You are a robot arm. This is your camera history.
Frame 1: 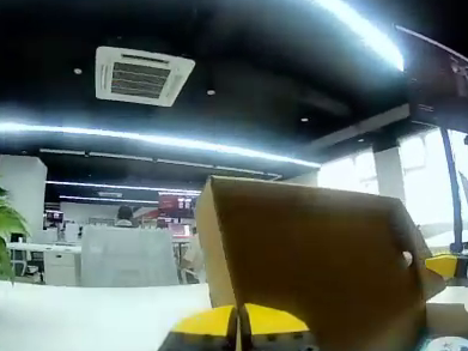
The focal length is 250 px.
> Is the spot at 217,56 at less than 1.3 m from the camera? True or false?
false
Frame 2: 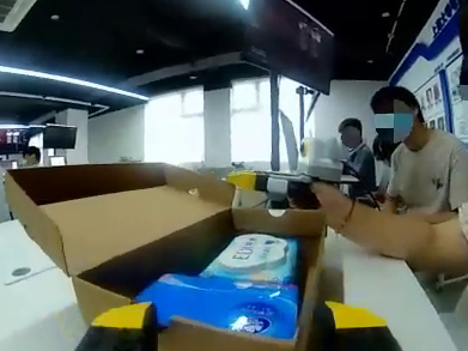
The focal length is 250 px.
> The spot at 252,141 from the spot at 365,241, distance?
The distance is about 4.34 m.
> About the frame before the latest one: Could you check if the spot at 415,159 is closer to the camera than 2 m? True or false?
false
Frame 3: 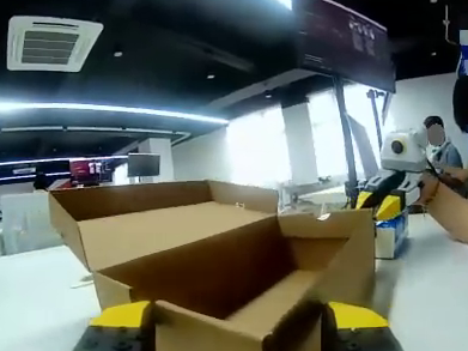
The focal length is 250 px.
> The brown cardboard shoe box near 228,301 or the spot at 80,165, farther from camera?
That would be the spot at 80,165.
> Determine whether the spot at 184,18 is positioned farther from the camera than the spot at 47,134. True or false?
false
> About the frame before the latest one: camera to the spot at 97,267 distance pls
0.16 m from the camera.
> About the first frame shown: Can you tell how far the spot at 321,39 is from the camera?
That's 2.19 m.
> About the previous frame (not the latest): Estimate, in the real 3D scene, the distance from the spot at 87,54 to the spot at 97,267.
Around 4.10 m.
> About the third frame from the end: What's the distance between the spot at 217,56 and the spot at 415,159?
The distance is about 3.70 m.
